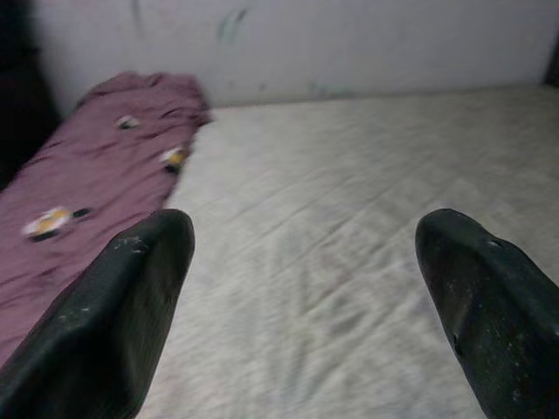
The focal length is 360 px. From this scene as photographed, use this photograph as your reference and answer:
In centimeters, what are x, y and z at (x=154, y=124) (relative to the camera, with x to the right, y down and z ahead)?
(-39.0, -25.9, 108.1)

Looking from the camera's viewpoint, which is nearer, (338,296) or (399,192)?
(338,296)

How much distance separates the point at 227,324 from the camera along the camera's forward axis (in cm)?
53.9

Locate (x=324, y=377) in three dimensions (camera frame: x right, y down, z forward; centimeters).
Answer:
(5.5, 21.8, 46.1)

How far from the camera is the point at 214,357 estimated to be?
1.624 ft

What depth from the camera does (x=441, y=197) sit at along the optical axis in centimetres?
76.8

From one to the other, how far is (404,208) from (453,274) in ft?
2.287

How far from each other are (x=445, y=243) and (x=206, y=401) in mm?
450

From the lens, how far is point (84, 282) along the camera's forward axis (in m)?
0.064

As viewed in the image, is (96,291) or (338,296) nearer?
(96,291)

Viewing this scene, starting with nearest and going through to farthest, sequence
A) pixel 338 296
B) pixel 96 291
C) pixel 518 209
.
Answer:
pixel 96 291 < pixel 338 296 < pixel 518 209

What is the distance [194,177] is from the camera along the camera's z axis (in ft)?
2.971

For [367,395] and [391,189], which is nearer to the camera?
[367,395]

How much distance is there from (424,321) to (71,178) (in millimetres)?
862

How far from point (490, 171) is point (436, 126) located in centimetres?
26.7

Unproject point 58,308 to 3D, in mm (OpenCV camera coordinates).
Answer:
(-38, 17, 60)

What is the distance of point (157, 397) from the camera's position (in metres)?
0.455

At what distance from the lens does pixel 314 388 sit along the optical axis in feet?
1.477

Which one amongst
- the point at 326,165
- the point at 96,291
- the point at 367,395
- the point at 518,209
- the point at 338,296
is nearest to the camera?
the point at 96,291

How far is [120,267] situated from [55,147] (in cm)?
112.8

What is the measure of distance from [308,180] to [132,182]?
424 mm

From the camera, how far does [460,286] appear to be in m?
0.080

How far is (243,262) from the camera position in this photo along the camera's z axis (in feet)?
2.114
